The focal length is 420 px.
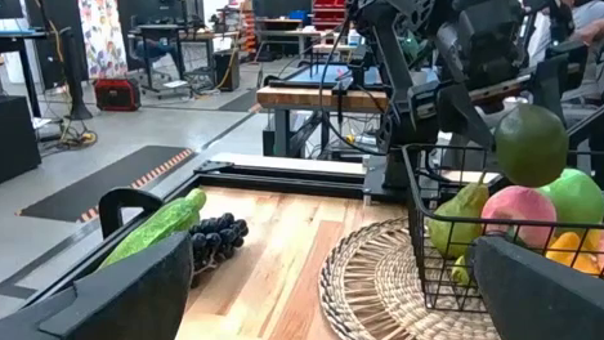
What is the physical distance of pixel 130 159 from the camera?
11.152ft

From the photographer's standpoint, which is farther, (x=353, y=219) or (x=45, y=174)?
(x=45, y=174)

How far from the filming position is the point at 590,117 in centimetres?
59.7

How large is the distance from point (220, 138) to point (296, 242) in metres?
3.418

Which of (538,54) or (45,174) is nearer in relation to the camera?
(538,54)

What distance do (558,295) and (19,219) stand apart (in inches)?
114.63

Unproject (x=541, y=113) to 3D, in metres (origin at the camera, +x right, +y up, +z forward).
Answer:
(0.227, 0.053, 0.393)

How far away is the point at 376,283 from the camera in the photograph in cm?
47.7

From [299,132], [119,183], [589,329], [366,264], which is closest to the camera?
[589,329]

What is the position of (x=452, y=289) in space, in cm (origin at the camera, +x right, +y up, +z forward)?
(16.8, -13.3, 45.8)

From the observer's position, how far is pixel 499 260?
95 millimetres

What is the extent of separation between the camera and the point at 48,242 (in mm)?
2183

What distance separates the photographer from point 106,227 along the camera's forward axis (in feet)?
2.103

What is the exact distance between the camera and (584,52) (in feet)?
1.374

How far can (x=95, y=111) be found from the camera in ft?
16.198

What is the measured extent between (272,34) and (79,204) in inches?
134.72

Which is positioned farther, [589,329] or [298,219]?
[298,219]

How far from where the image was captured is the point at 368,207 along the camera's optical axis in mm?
670

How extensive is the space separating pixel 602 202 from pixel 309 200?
1.326 feet

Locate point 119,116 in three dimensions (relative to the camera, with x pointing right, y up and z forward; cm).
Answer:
(-207.2, 60.4, 475.0)

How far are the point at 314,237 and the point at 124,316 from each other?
0.526 meters

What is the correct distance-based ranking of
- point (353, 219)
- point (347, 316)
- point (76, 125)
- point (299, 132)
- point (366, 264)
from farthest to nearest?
point (76, 125) → point (299, 132) → point (353, 219) → point (366, 264) → point (347, 316)

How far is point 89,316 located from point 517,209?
17.80 inches
